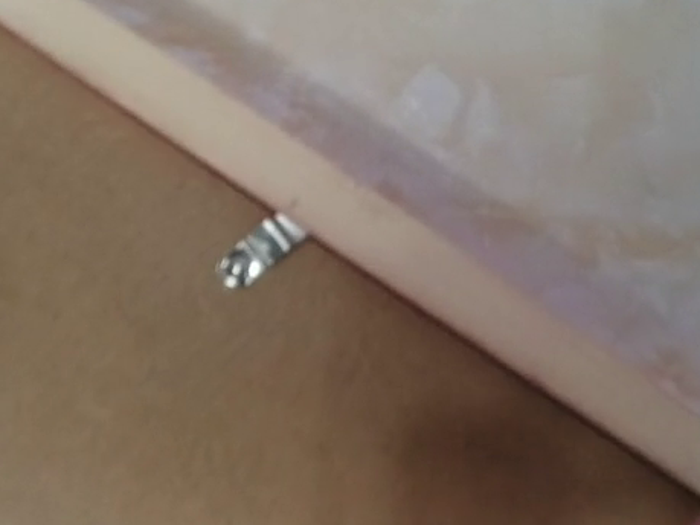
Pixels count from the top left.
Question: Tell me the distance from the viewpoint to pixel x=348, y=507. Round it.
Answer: Depth: 15 cm.

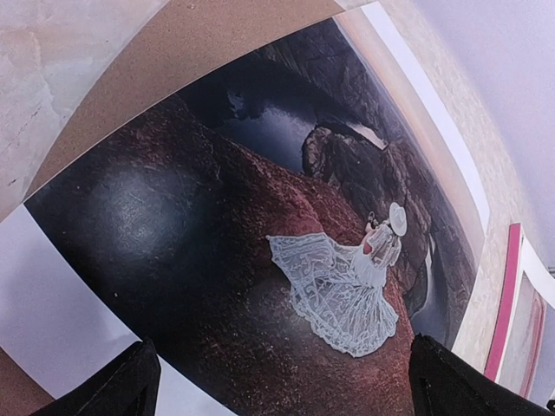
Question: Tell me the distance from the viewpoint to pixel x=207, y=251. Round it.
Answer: Depth: 14 cm.

